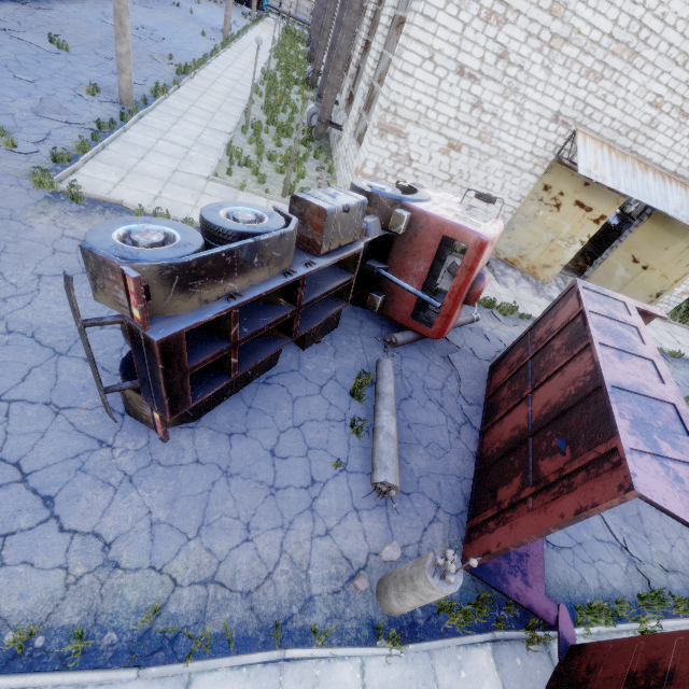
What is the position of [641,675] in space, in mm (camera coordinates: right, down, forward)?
(3311, 3695, 3846)

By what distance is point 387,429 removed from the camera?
6.39 meters

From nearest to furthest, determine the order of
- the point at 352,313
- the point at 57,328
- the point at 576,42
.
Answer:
1. the point at 57,328
2. the point at 352,313
3. the point at 576,42

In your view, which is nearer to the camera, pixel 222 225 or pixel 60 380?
pixel 222 225

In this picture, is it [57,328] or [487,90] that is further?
[487,90]

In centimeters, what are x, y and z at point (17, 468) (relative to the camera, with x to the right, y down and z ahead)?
(-417, 159, 440)

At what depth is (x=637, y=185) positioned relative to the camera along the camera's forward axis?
12117mm

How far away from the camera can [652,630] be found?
5.63 meters

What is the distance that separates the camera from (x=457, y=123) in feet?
37.0

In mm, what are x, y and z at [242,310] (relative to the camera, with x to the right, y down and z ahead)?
(-1650, -550, 5586)

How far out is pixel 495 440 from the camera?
22.4 feet

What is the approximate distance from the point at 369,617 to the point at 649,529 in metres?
7.00

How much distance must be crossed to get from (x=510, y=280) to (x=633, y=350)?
9194 mm

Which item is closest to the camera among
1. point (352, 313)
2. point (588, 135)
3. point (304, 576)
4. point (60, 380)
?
point (304, 576)

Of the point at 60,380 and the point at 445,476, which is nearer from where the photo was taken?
the point at 60,380

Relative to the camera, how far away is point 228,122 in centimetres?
1595

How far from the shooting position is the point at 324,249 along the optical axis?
6.20 meters

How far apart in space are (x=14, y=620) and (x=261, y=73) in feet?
102

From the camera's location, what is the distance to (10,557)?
3834 millimetres

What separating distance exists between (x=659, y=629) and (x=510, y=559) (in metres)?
3.02

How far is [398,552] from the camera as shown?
17.2ft

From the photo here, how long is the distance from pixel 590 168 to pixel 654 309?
6.12m

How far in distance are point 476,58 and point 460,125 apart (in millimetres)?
1700
